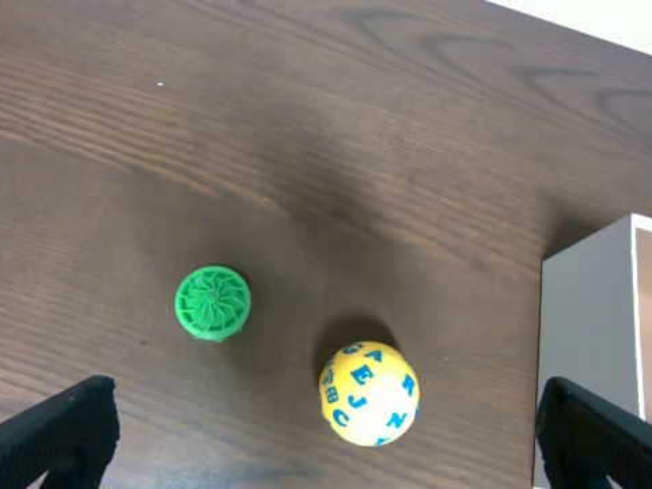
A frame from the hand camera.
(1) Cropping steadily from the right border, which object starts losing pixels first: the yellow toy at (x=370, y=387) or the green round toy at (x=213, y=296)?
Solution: the yellow toy
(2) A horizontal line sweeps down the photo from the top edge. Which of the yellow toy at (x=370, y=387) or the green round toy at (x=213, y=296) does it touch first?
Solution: the green round toy
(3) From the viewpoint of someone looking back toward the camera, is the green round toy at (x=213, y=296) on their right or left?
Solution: right
